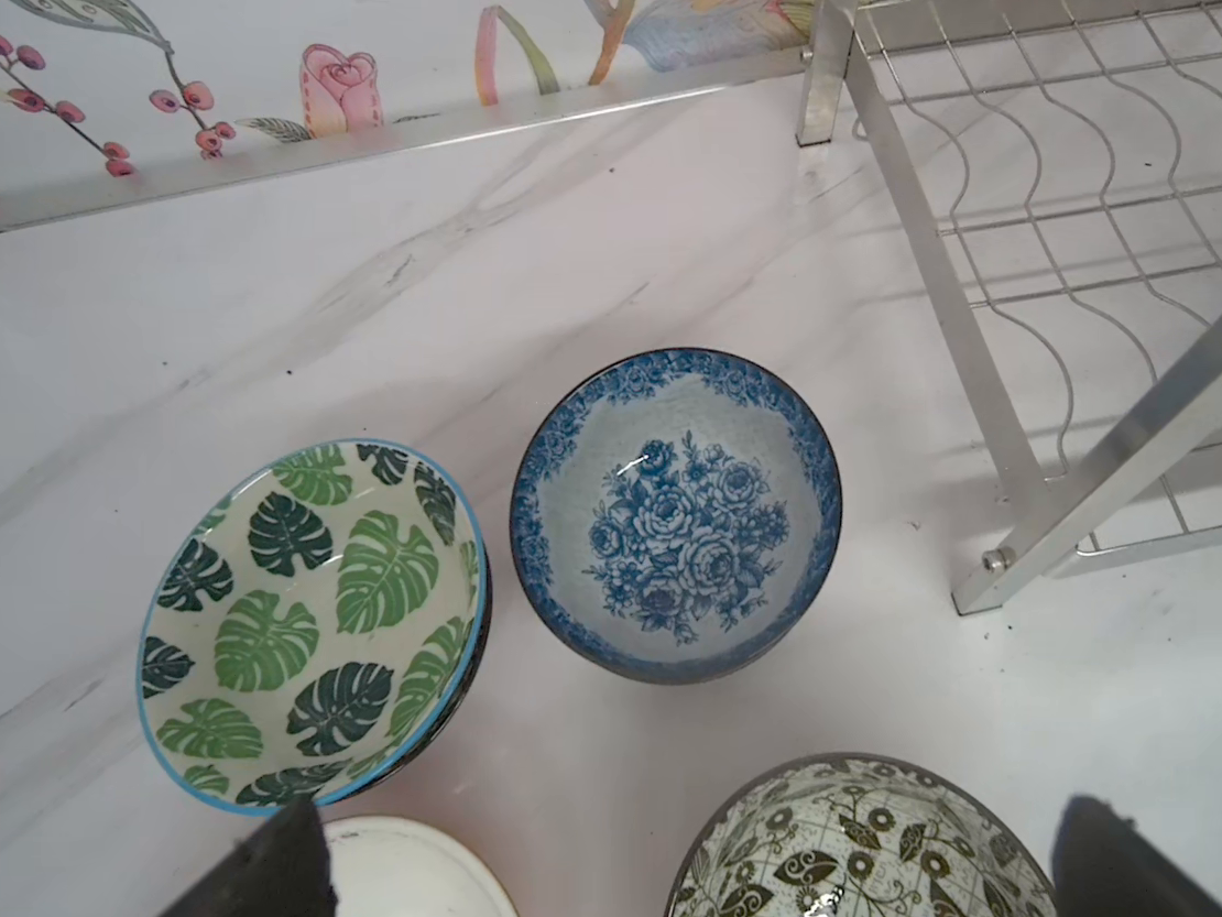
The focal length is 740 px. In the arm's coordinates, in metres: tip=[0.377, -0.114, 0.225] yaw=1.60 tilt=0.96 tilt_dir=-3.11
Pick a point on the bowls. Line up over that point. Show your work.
Bowls: pixel (313, 623)
Where the gripper would land: (699, 844)
Gap right in the image ≈ -0.152 m
Gap up in the image ≈ 0.072 m
Image right, in the arm's axes = (cos(yaw), sin(yaw)) = (cos(1.60), sin(1.60)) = (-0.029, 1.000)
Image up, in the arm's axes = (-sin(yaw), cos(yaw)) = (-1.000, -0.029)
Move = gap right × image right + gap up × image up = -0.152 × (-0.029, 1.000) + 0.072 × (-1.000, -0.029) = (-0.068, -0.154) m
New position = tip + move = (0.377, -0.114) + (-0.068, -0.154) = (0.309, -0.268) m
Distance to move = √((-0.068)² + (-0.154)²) = 0.168 m
Lined up to begin with (within 0.02 m)? 0.168 ≥ 0.02, so no
